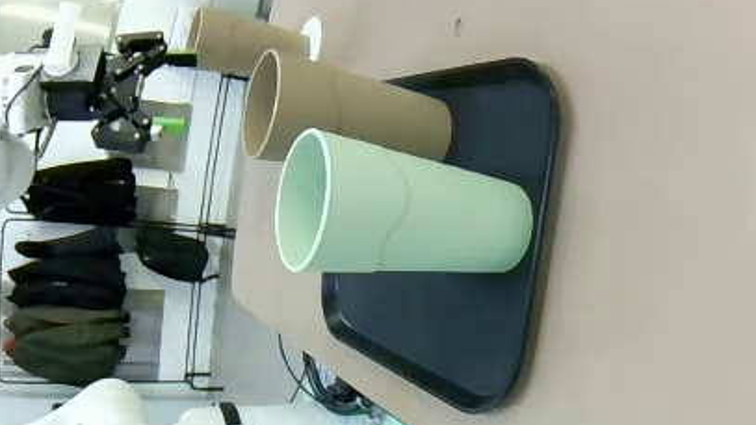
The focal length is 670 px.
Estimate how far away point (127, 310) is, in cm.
389.6
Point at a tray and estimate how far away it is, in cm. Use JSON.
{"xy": [446, 331], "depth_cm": 54.8}
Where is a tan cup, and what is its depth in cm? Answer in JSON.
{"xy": [294, 93], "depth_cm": 45.9}
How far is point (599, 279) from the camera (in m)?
0.414
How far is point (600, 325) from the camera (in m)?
0.411
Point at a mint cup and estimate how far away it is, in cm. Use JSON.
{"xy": [363, 206], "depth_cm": 37.7}
